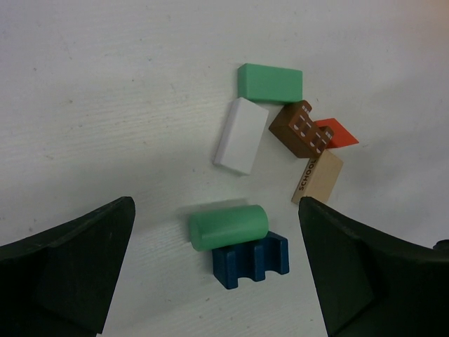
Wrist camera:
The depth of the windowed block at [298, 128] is 23 centimeters.
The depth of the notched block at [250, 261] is 22 centimeters.
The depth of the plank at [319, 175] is 27 centimeters.
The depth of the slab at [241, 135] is 23 centimeters.
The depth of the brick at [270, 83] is 24 centimeters.
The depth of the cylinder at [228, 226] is 21 centimeters.
